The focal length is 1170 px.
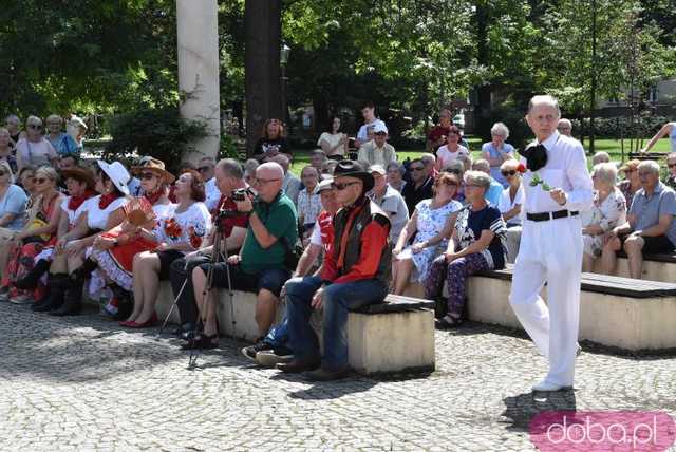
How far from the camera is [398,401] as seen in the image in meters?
7.55

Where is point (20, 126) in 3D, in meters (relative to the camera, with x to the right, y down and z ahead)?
(-5.03, -1.58, 18.55)

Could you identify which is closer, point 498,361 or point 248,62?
point 498,361

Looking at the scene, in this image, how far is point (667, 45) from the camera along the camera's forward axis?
160 ft

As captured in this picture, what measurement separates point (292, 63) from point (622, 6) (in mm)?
16755

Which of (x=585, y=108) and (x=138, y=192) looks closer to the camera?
(x=138, y=192)

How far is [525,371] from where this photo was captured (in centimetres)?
855

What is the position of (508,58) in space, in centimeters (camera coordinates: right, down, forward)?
(699, -686, 4797)

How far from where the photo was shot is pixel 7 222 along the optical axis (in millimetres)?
14188

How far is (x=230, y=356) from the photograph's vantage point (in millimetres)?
9531

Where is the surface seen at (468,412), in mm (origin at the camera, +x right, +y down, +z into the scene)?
(798, 1141, 7168)

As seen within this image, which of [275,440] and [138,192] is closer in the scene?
[275,440]

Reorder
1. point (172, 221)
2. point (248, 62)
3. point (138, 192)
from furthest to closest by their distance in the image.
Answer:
point (248, 62) → point (138, 192) → point (172, 221)

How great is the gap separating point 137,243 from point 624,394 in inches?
229

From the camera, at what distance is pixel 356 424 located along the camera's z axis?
22.6ft

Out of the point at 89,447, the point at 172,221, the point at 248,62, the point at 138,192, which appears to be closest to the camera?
the point at 89,447

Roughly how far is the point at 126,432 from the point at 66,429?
38cm

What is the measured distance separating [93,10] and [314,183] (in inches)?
301

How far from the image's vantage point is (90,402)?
772 cm

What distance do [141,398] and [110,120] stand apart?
10141 millimetres

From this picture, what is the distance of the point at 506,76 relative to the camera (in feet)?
161

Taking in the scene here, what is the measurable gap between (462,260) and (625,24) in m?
25.8

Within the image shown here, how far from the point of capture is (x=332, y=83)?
50.9m
